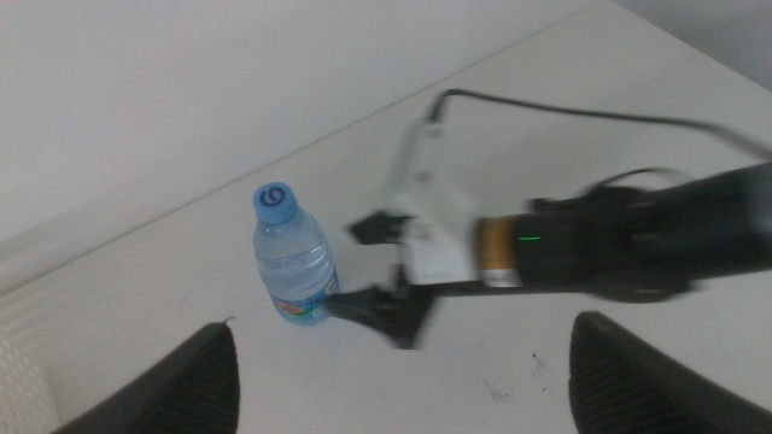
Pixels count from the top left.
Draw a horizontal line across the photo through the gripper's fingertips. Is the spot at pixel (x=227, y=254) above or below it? Above.
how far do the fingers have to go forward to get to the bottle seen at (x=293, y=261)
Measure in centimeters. 29.2 cm.
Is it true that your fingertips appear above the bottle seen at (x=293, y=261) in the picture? No.
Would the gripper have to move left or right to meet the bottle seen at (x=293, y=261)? Left.
